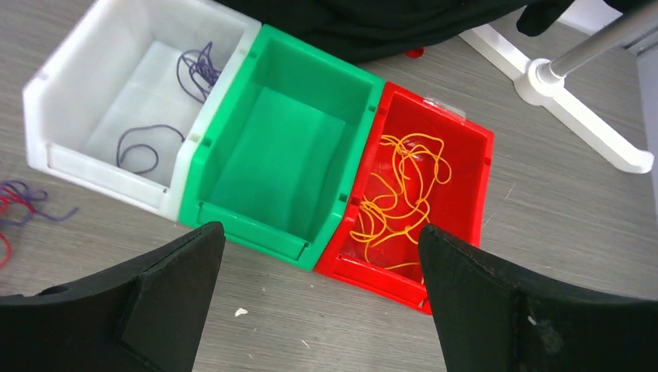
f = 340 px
The lateral correction needed for the white plastic bin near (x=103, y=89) is to the left.
Moving straight along its axis, the tool tip reaches the level of the white plastic bin after 17.7 cm.
